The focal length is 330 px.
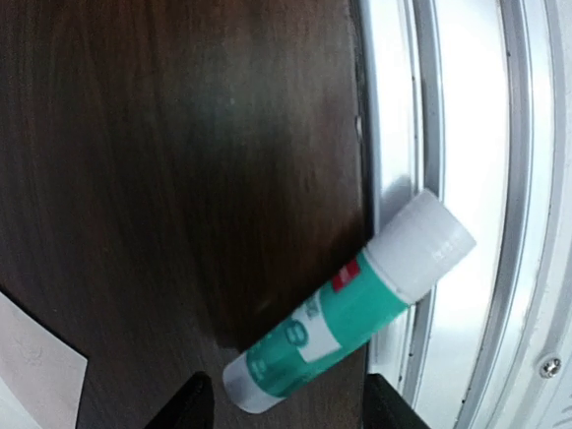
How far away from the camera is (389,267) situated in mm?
75

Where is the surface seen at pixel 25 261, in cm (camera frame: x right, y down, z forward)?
(-10.8, 1.9, 10.7)

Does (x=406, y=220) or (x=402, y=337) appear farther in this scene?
(x=402, y=337)

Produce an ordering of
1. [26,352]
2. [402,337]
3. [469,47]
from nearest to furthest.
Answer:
[469,47]
[402,337]
[26,352]

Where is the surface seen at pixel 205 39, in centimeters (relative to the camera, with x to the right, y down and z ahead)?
(-2.2, -4.7, 7.9)

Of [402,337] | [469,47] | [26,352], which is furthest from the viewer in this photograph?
[26,352]

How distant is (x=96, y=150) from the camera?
0.090 metres

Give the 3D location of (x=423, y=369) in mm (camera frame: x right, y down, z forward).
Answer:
(48, 53, 99)

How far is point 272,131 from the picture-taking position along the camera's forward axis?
0.084m

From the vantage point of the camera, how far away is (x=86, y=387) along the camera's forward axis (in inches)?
4.88

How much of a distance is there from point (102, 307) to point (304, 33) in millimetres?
113

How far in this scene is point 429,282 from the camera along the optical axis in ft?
0.246

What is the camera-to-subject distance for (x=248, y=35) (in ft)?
0.255

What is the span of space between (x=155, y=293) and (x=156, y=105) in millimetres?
60

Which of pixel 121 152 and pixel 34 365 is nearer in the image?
pixel 121 152

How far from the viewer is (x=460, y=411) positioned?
0.340ft

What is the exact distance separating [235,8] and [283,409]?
0.135 meters

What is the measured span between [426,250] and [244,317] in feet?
0.194

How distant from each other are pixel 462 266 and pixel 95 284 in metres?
0.123

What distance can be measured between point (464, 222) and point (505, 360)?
60 mm

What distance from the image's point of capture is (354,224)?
0.089 m

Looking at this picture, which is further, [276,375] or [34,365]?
[34,365]

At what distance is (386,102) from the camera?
0.079m
